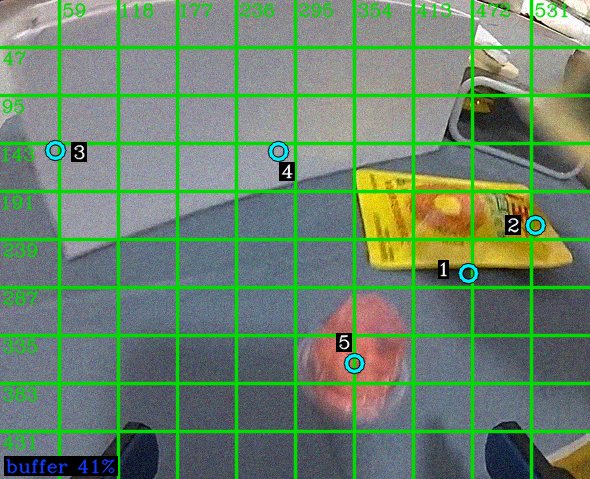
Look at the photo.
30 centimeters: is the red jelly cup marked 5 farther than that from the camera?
No.
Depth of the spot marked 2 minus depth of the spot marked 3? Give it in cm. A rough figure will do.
7 centimeters.
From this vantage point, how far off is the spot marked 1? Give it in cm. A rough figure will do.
21 centimeters.
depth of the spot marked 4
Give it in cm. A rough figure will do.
23 centimeters.
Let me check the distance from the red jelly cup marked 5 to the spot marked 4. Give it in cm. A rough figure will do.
14 centimeters.
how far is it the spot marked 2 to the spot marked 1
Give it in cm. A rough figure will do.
6 centimeters.
